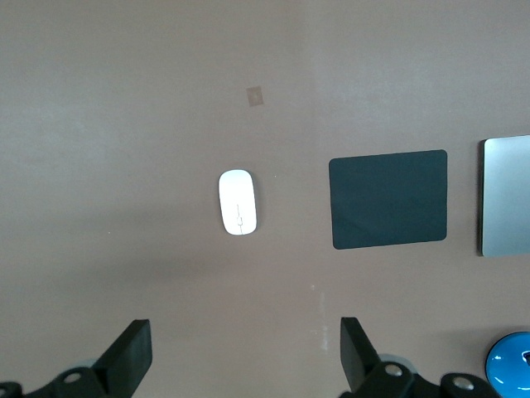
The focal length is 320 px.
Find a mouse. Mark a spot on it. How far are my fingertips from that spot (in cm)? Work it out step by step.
Where the fingertips would meet: at (247, 324), depth ≈ 16.4 cm
Mouse: at (238, 203), depth ≈ 54.8 cm
Ahead = object depth - fingertip depth = 54.8 - 16.4 = 38.4 cm
Right of the fingertips ≈ -4.0 cm
Down from the fingertips ≈ -6.1 cm
Straight-line distance = √(ahead² + right² + down²) = √(38.4² + (-4.0)² + (-6.1)²) = 39.1 cm
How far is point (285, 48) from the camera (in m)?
0.517
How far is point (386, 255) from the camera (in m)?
0.577
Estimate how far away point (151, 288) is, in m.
0.581
